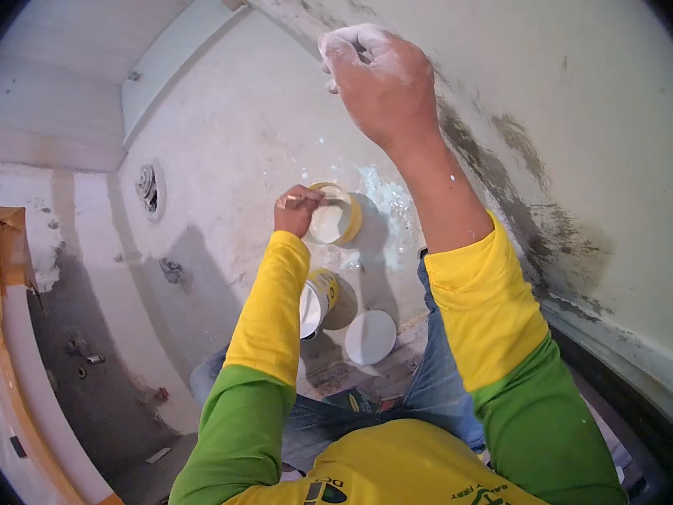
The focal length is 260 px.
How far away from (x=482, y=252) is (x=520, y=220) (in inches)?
7.54

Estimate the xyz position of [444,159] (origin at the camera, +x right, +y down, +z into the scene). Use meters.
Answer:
(0.076, -0.066, 0.165)

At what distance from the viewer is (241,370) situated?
30.0 cm

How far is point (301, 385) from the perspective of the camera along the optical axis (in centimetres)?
77.5

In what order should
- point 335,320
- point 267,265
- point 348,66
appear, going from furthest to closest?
point 335,320, point 267,265, point 348,66

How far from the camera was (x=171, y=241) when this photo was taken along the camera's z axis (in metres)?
1.040

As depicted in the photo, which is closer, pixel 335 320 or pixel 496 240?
pixel 496 240

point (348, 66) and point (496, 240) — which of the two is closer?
point (348, 66)

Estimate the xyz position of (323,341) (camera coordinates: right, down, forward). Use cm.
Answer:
(-4.5, 30.4, 85.1)

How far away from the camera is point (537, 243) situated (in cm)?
27.0

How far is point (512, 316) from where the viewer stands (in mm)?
175

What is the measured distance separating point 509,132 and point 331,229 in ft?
1.800

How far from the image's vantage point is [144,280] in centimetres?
106.9

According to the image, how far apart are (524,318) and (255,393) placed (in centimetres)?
30.6

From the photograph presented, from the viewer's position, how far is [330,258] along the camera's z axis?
2.714 ft

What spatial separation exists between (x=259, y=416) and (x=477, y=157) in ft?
1.425

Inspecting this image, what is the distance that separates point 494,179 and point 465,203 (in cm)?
18.8

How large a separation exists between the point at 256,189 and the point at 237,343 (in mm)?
679

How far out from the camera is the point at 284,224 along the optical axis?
435mm

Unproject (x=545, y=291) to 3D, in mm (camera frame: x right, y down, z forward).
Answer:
(320, 59, 300)

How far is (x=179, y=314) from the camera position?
1.042m

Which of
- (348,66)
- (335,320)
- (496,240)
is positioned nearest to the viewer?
(348,66)
